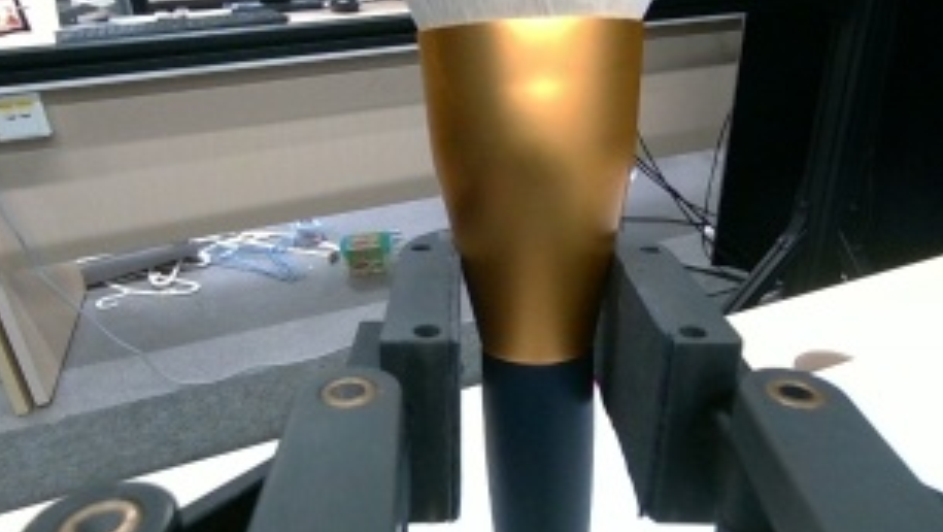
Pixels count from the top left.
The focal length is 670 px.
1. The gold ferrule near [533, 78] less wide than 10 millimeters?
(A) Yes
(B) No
B
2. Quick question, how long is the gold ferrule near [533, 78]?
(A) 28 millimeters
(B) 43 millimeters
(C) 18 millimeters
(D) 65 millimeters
B
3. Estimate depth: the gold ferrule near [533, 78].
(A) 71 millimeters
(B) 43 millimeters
A
